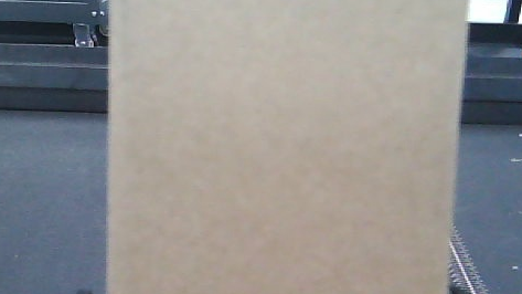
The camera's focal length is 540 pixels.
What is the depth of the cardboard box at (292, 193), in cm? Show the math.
True span: about 5.1 cm
Endpoints: (108, 191), (454, 195)
Apparent span = sqrt((454 - 108)^2 + (195 - 191)^2) = 346 px
Distance from the camera = focal length * true span / apparent span = 540 * 5.1 / 346 = 8.0 cm
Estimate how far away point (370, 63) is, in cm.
7.6
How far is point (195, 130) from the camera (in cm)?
7.6
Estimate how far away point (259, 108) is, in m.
0.075
